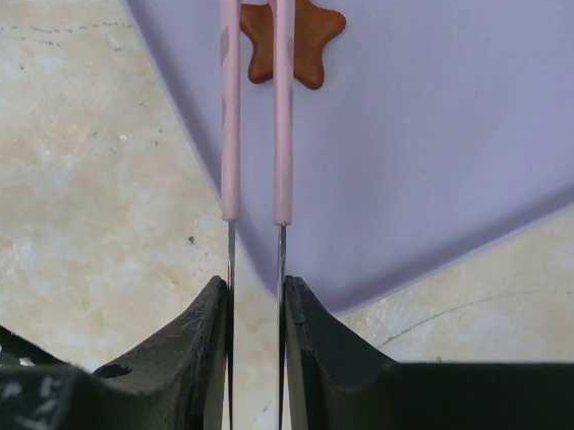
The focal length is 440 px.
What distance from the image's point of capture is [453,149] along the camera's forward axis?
0.692ft

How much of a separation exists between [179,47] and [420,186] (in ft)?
0.43

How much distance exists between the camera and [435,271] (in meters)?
0.20

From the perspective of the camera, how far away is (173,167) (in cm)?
21.2

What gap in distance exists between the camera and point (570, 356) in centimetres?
21.6

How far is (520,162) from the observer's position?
0.21 metres

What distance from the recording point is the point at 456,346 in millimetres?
215

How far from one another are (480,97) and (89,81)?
187 mm

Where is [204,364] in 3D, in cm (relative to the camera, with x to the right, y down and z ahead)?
(-1.5, 2.7, 7.8)

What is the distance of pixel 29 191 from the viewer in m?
0.21

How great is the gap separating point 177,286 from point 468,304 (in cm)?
14.2

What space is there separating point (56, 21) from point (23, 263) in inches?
4.70

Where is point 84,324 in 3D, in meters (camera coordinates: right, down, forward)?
(-0.101, 0.055, 0.214)

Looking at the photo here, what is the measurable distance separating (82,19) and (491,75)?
0.20m

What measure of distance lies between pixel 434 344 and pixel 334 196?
0.09 m

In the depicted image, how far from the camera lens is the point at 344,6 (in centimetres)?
20.7

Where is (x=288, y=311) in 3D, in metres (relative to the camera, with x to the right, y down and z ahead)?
(0.000, 0.024, 0.109)

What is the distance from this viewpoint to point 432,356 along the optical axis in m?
0.22
